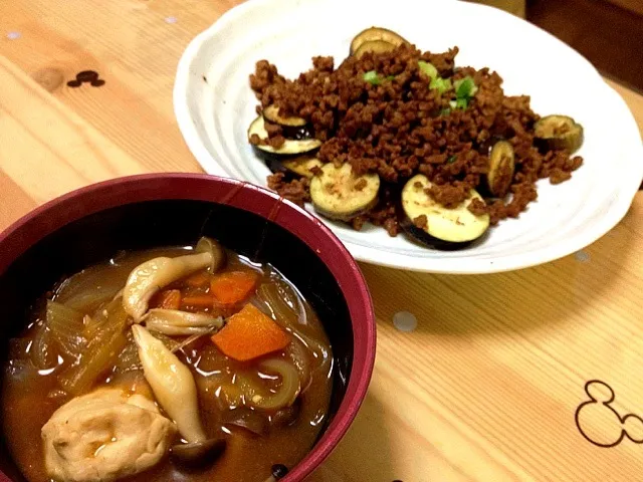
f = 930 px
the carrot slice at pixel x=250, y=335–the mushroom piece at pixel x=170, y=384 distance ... 3.3 centimetres
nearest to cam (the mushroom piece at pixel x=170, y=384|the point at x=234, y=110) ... The mushroom piece at pixel x=170, y=384
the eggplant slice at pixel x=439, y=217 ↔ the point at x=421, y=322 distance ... 5.6 centimetres
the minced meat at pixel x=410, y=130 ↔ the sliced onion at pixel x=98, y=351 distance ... 21.3 centimetres
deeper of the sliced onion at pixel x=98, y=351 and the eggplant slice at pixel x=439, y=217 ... The eggplant slice
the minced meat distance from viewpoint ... 45.8 centimetres
